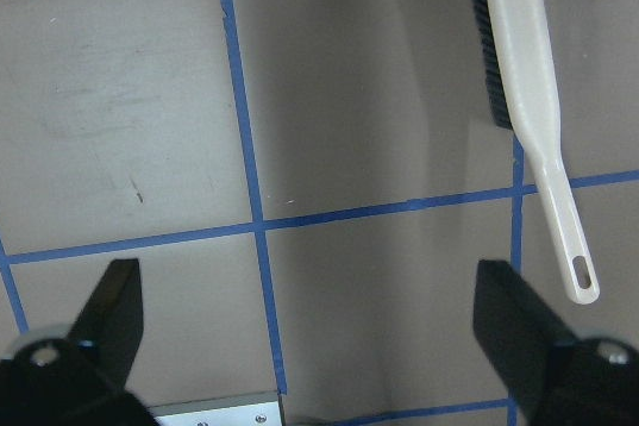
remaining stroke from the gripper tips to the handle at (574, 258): 27cm
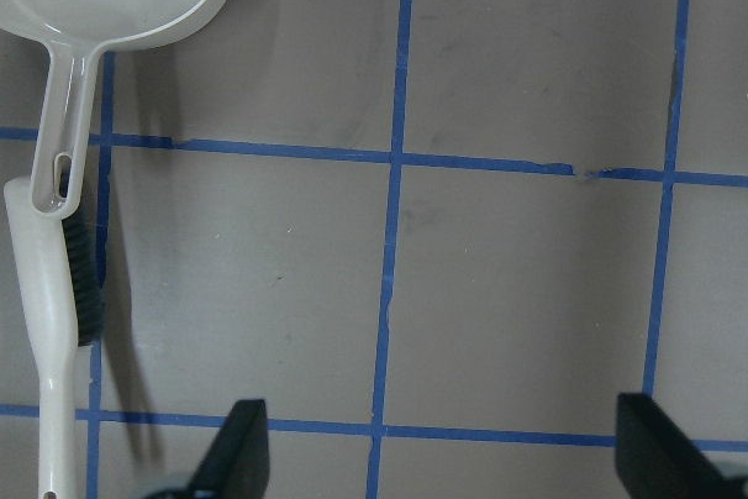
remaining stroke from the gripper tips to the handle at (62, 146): 25cm
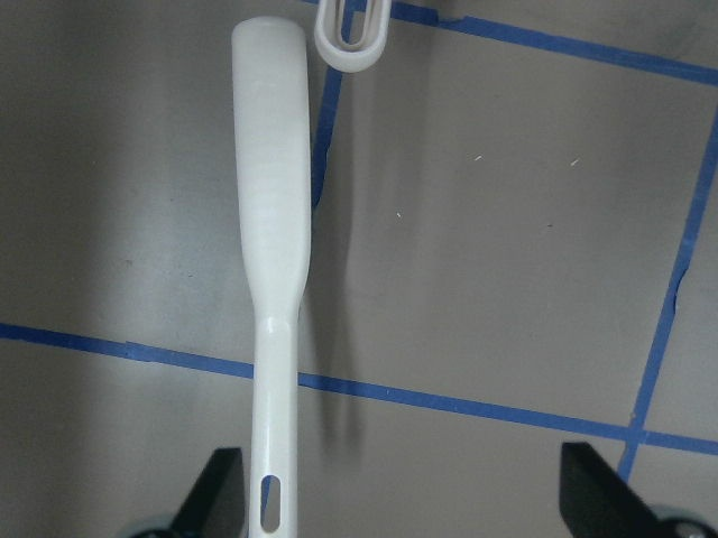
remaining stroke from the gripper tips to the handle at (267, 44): 11cm
